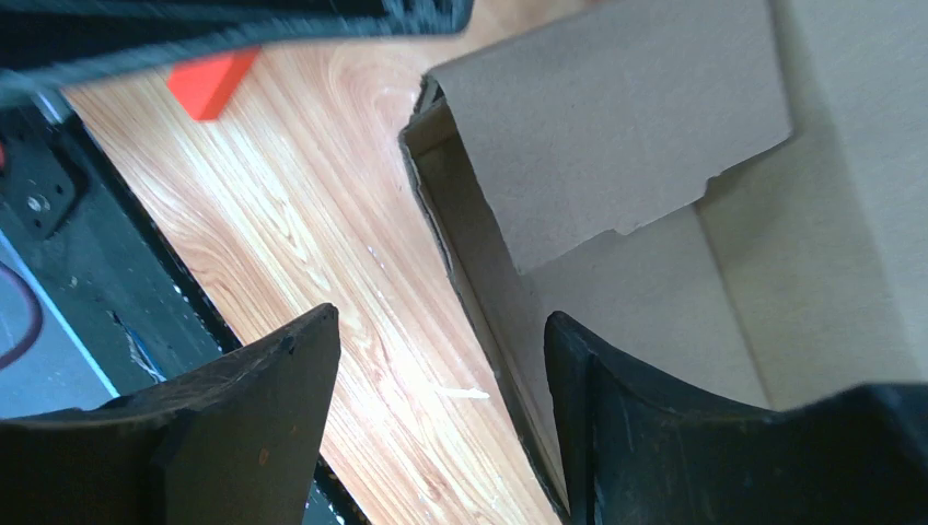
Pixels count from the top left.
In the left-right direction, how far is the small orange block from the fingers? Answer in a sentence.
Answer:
The left/right displacement of the small orange block relative to the tool tip is 0.118 metres to the left.
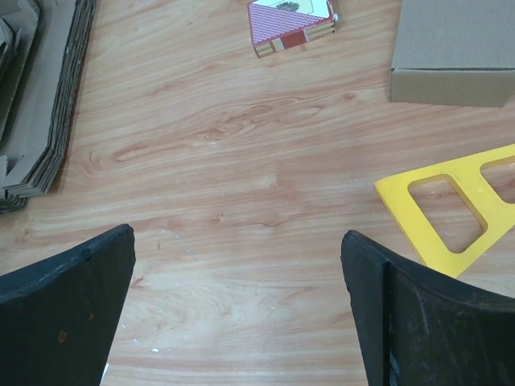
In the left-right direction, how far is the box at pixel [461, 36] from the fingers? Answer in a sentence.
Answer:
The left/right displacement of the box at pixel [461, 36] relative to the tool tip is 0.171 metres to the right.
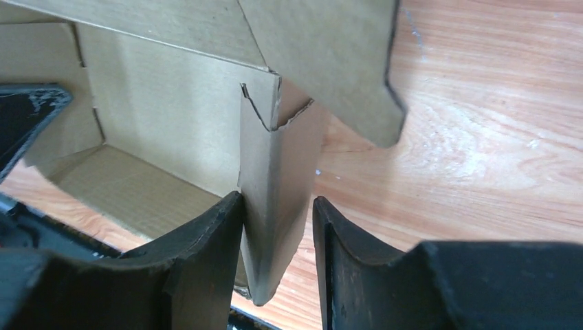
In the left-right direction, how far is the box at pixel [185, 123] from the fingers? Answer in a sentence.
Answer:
The left/right displacement of the box at pixel [185, 123] relative to the tool tip is 0.058 metres to the left.
